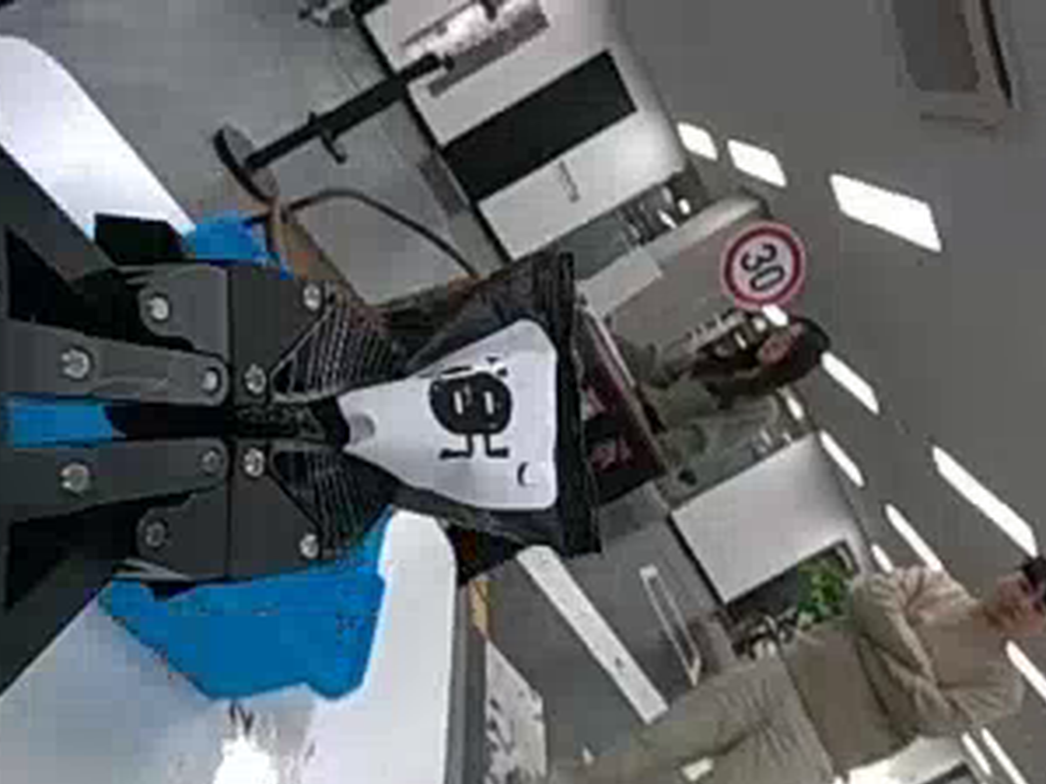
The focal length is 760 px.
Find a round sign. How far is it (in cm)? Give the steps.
Position in the image: (760, 257)
Edge pixels: (733, 300), (795, 238)
Size in the image = √((795 - 733)² + (300 - 238)²) = 88 px
Actual size ≈ 44.6 cm
Distance = focal length × actual size / size in the image = 760 × 44.6 / 88 = 385.2 cm
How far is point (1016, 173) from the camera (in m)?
3.036
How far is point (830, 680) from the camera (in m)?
2.234
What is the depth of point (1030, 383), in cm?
378.2
